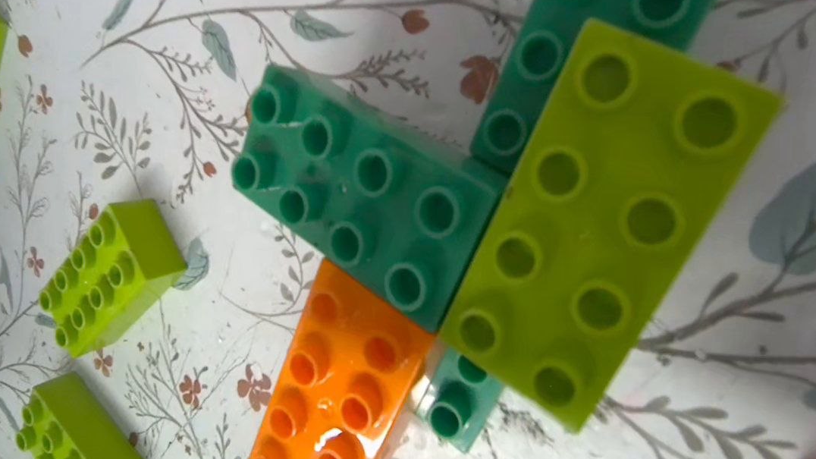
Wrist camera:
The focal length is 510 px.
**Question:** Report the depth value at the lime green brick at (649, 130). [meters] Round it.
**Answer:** 0.08 m.

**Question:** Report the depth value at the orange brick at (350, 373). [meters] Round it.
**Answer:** 0.13 m.

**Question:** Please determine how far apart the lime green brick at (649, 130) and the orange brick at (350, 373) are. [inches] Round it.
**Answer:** Just about 3 in.

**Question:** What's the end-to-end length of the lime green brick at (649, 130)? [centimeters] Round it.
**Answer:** I make the lime green brick at (649, 130) about 6 cm.

